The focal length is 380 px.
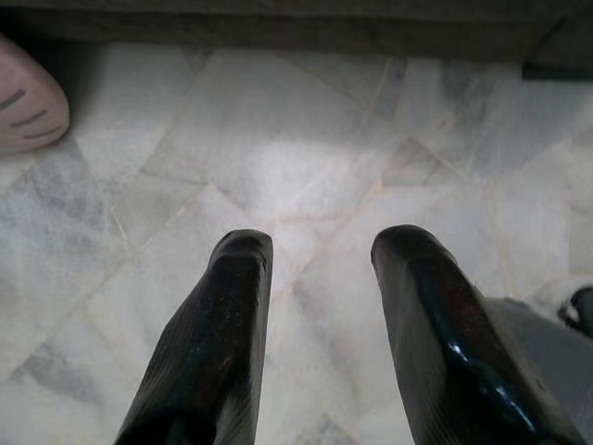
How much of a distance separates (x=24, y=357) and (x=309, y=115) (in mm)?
777

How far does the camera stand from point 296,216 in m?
0.668

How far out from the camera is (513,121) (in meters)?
0.616

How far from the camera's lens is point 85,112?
79.2cm

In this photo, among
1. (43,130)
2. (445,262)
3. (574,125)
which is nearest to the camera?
(445,262)

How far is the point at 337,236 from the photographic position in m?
0.654

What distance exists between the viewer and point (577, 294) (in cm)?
59.0

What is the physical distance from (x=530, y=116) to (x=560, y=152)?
74 mm

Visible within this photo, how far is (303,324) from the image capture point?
2.170 ft

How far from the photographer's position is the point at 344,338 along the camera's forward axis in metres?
0.648

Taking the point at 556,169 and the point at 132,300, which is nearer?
the point at 556,169

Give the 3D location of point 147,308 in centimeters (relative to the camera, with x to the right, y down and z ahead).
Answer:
(-29.6, 17.4, 73.1)

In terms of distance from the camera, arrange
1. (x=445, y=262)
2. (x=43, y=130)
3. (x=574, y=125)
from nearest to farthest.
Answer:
(x=445, y=262), (x=574, y=125), (x=43, y=130)

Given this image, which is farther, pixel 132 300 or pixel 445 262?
pixel 132 300

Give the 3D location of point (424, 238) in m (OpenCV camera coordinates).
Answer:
(0.028, 0.004, 0.085)

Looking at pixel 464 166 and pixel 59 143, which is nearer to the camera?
pixel 464 166

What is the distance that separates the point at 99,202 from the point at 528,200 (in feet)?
2.585

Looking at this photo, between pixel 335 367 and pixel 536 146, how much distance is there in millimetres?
496

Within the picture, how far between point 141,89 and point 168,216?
27.9 centimetres

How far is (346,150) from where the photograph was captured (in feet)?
2.159

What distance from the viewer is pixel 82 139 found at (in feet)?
2.564

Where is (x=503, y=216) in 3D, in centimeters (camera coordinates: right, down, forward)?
(33.1, -0.4, 61.2)

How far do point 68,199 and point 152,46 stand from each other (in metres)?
0.365
